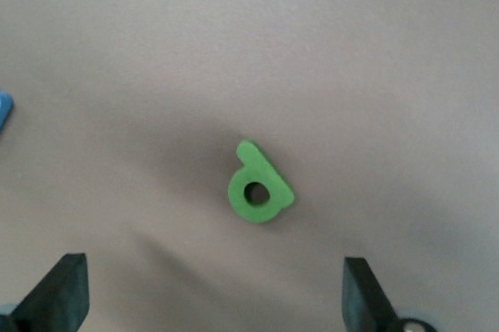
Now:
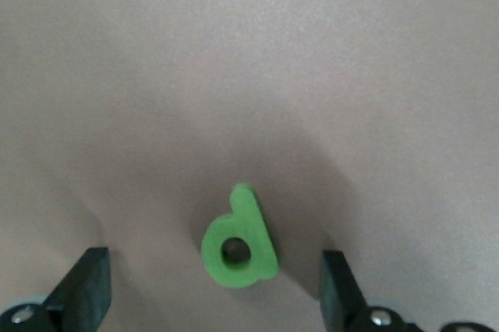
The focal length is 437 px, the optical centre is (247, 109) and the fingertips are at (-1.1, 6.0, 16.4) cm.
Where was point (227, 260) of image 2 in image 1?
[251, 201]
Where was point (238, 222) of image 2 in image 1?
[250, 170]
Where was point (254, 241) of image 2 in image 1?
[267, 180]
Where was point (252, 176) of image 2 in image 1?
[250, 132]
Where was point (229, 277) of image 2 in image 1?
[257, 214]
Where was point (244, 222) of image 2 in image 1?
[254, 168]
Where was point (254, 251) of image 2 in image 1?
[270, 188]
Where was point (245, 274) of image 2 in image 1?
[269, 207]
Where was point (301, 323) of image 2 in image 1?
[329, 235]
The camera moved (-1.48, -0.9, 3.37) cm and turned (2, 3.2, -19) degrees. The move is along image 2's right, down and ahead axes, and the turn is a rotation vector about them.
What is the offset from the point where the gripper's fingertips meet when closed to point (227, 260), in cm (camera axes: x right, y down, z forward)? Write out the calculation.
Same point in image 1: (251, 201)
Lens distortion: small
Corrected for the turn = (251, 201) rotated by (-2, -3.2, 19) degrees = (194, 209)
Shift in y = 209 - 260 = -51 px
Pixels from centre = 209 - 109 = 100 px
Depth = (focal length · move down - pixels from centre · move ahead) / shift = (437 · (-0.9) - 100 · 3.37) / (-51) = (-393.3 - 337) / (-51) = -730.3 / (-51) = 14.3 cm
Right of the camera = (x - centre x) · depth / focal length = (227 - 247) · 14.3 / 437 = -0.7 cm
Down from the camera = (y - centre y) · depth / focal length = (260 - 109) · 14.3 / 437 = 4.9 cm
From the fingertips = (right, down, depth) - fingertips = (-0.7, 4.9, 14.3) - (-1.1, 6.0, 16.4) = (0.4, -1.1, -2.1) cm
Would closing now pinch that exact spot? maybe
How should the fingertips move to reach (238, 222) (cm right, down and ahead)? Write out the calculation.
Same point in image 1: (250, 170)
Lens distortion: small
Corrected for the turn = (250, 170) rotated by (-2, -3.2, 19) degrees = (203, 179)
Shift in y = 179 - 222 = -43 px
Pixels from centre = 179 - 109 = 70 px
Depth = (focal length · move down - pixels from centre · move ahead) / shift = (437 · (-0.9) - 70 · 3.37) / (-43) = (-393.3 - 235.9) / (-43) = -629.2 / (-43) = 14.6 cm
Right of the camera = (x - centre x) · depth / focal length = (238 - 247) · 14.6 / 437 = -0.3 cm
Down from the camera = (y - centre y) · depth / focal length = (222 - 109) · 14.6 / 437 = 3.8 cm
From the fingertips = (right, down, depth) - fingertips = (-0.3, 3.8, 14.6) - (-1.1, 6.0, 16.4) = (0.8, -2.2, -1.8) cm
Would closing now pinch that exact spot? no
